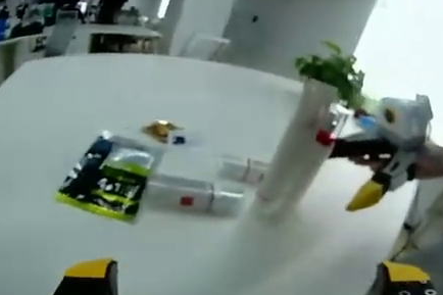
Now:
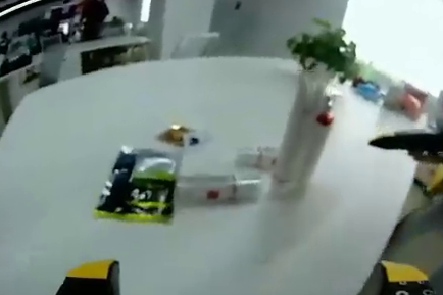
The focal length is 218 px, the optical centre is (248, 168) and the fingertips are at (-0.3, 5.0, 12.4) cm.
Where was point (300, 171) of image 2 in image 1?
[289, 192]
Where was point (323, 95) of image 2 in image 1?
[327, 110]
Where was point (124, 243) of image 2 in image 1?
[82, 234]
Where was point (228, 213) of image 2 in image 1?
[200, 224]
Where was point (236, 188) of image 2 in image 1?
[214, 199]
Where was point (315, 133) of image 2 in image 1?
[312, 152]
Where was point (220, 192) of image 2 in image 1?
[195, 200]
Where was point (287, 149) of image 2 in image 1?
[278, 166]
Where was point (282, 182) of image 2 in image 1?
[266, 200]
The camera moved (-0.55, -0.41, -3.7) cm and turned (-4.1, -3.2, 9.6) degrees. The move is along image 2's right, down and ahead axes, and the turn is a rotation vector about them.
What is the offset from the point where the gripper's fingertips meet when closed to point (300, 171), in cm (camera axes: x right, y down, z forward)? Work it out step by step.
Same point in image 1: (289, 192)
Lens distortion: small
Corrected for the turn = (289, 192) rotated by (4.1, 3.2, -9.6) degrees = (304, 168)
Shift in x = 304 − 300 = 4 px, too small to triangulate
Depth by eye ≈ 33.3 cm
Right of the camera ≈ 8.2 cm
Down from the camera ≈ 0.5 cm
Offset = (right, down, depth) − fingertips = (8.2, 0.5, 33.3) − (-0.3, 5.0, 12.4) = (8.5, -4.5, 20.9) cm
If I closed now, would that point be between the fingertips? no
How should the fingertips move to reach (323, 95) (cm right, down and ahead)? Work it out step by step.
Same point in image 1: (327, 110)
Lens distortion: too large to triangulate
Depth by eye ≈ 26.1 cm
Right of the camera ≈ 9.8 cm
Down from the camera ≈ -9.6 cm
Offset = (right, down, depth) − fingertips = (9.8, -9.6, 26.1) − (-0.3, 5.0, 12.4) = (10.1, -14.6, 13.7) cm
If I closed now, would that point be between the fingertips? no
